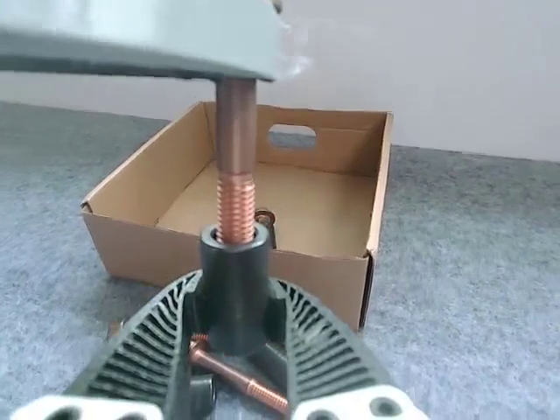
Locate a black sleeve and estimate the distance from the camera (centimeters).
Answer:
(234,276), 10.1 centimeters

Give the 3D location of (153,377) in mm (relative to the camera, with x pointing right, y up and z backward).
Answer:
(-25, -36, -82)

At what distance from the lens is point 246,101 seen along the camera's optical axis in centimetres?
8.5

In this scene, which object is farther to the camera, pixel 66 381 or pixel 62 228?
pixel 62 228

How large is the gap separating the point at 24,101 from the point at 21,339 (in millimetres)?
417

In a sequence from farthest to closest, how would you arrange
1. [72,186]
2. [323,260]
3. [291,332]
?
[72,186], [323,260], [291,332]

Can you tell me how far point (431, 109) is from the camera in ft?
1.296

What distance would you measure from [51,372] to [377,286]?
21.4 cm

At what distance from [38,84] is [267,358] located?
19.66 inches

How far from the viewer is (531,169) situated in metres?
0.385

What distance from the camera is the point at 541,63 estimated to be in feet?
1.126

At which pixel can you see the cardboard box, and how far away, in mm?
(157, 249), 243 mm

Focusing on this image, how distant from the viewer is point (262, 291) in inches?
4.20

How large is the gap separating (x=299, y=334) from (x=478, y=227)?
0.895ft

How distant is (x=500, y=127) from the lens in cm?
38.5

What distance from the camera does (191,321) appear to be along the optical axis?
106mm

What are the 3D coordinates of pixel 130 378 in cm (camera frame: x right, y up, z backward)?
(-2.9, -3.6, -8.1)

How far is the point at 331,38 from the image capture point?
15.25 inches

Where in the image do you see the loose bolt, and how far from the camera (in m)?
(236, 378), 0.217 m

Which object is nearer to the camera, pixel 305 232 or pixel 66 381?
pixel 66 381
